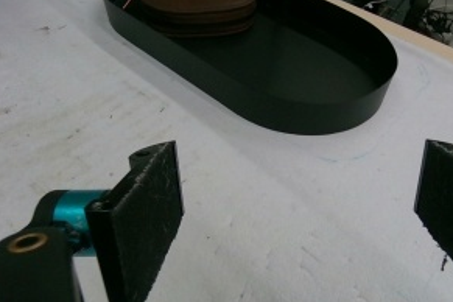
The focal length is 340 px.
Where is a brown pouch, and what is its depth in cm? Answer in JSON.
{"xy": [186, 14], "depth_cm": 30.3}
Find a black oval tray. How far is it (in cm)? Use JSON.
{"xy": [298, 73], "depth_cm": 29.4}
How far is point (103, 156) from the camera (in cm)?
21.7
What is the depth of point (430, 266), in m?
0.189
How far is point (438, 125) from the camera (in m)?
0.270
